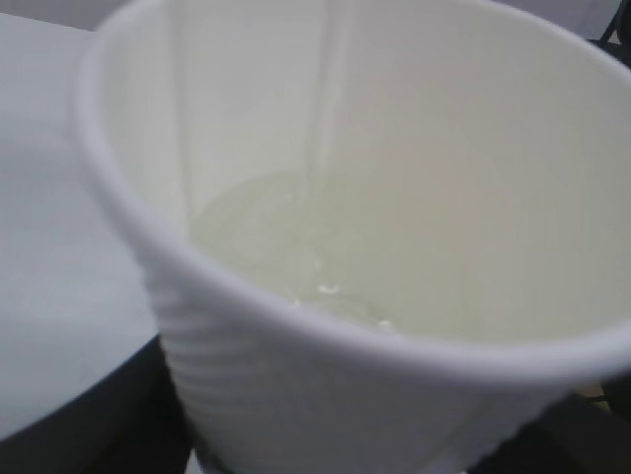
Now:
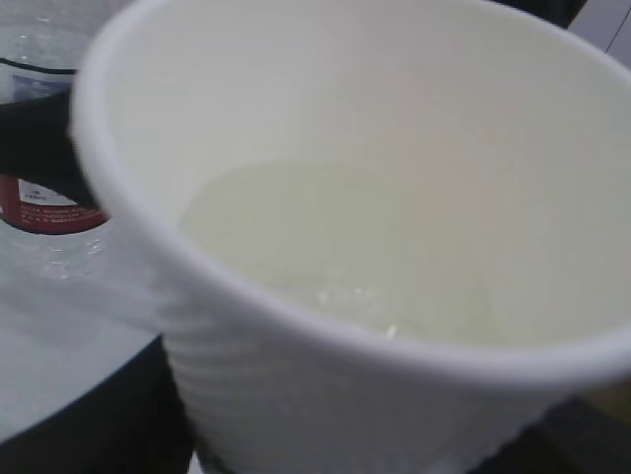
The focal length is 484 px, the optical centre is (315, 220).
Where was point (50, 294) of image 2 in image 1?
out of view
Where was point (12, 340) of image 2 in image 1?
out of view
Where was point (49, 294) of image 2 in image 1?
out of view
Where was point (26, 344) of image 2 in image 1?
out of view
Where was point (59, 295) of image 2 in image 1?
out of view
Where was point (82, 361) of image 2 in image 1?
out of view
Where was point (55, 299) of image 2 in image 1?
out of view
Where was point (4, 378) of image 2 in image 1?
out of view
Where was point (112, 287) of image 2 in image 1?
out of view
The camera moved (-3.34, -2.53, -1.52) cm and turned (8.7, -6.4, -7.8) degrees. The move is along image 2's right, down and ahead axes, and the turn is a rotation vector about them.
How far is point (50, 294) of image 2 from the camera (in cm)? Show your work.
Match in image 1: out of view, so can't triangulate
Depth ≈ 25.9 cm
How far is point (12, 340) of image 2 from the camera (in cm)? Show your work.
Match in image 1: out of view, so can't triangulate
Depth ≈ 22.8 cm
